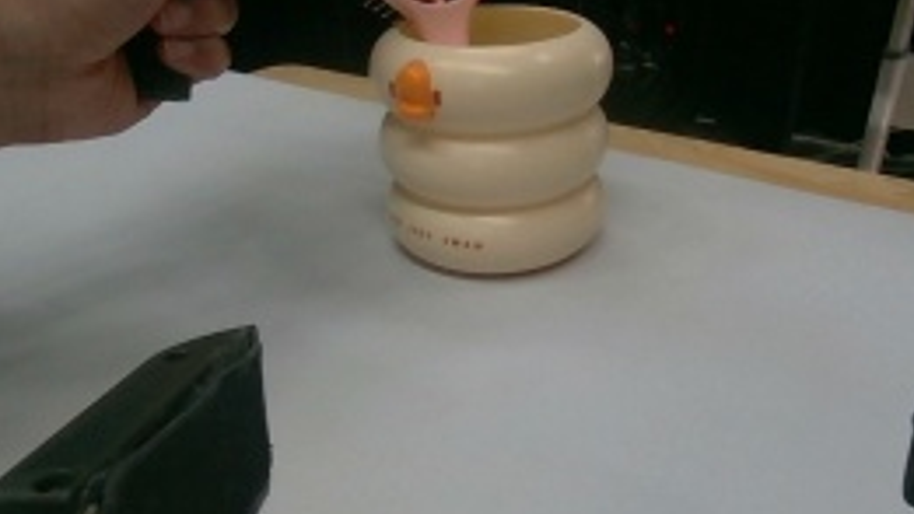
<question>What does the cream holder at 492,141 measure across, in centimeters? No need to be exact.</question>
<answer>10 cm</answer>
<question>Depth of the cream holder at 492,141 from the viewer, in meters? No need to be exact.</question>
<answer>0.30 m</answer>
